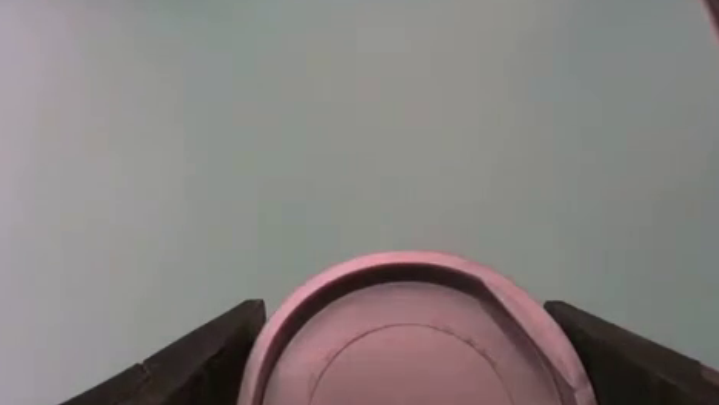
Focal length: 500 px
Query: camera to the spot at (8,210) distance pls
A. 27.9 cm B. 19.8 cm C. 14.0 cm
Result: A
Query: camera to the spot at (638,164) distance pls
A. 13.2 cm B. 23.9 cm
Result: B
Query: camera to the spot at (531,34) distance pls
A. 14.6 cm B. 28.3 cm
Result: B
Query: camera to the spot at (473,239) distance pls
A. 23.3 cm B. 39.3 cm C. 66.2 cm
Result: A
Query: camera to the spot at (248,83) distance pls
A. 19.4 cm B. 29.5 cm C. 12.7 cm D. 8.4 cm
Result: B
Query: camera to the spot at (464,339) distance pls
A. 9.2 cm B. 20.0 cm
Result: A
